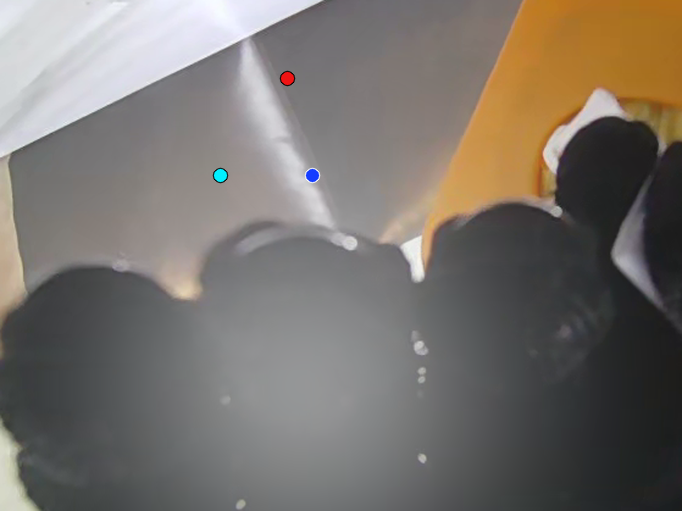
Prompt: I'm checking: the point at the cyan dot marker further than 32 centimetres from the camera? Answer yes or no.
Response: yes

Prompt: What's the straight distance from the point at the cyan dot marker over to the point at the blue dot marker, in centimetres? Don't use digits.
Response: seven centimetres

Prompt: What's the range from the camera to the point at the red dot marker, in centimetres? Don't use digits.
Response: fifty centimetres

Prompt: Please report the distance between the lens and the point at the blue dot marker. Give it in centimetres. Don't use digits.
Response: fifty-one centimetres

